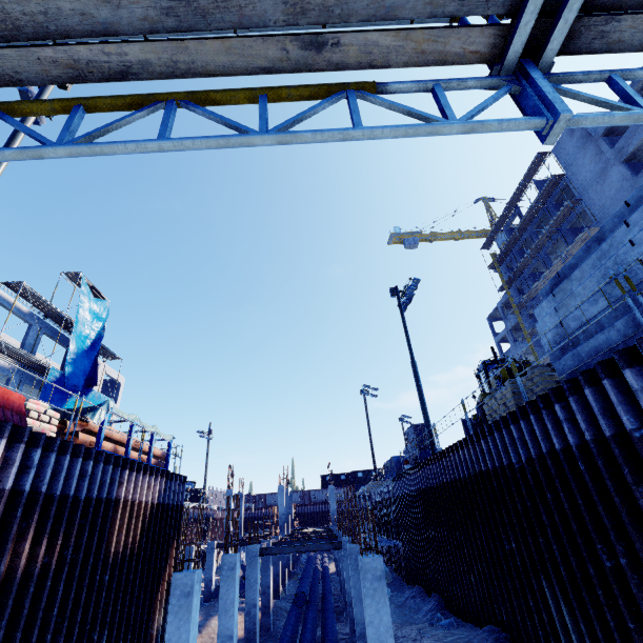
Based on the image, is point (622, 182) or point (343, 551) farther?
point (622, 182)

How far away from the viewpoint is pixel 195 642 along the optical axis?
8.43 m

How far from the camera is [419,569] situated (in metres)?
19.3

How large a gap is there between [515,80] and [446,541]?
1773 cm

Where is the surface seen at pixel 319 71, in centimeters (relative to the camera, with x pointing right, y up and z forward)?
(-1, 140, 191)

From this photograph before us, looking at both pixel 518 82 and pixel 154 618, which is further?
pixel 154 618

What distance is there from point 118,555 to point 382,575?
26.3 feet

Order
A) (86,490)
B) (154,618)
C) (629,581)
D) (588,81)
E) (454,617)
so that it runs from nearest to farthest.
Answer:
1. (588,81)
2. (629,581)
3. (86,490)
4. (154,618)
5. (454,617)

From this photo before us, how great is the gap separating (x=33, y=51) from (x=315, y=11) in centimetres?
145

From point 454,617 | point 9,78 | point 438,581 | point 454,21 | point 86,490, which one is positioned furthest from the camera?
point 438,581

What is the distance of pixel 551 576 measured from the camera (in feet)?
26.4

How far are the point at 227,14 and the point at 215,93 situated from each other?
13.6 inches

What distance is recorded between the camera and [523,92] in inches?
74.9

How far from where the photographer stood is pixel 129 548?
10999mm

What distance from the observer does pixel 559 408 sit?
7495mm

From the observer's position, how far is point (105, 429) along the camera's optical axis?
11.4m

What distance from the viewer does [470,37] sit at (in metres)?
1.84

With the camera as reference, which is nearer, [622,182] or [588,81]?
[588,81]

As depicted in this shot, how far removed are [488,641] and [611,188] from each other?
38.3 m

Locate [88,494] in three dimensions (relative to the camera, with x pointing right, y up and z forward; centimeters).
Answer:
(-649, -483, 919)

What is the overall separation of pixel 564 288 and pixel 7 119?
384 inches

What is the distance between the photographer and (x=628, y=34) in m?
1.89

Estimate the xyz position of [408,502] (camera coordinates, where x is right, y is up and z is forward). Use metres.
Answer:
(5.36, -11.19, 20.66)
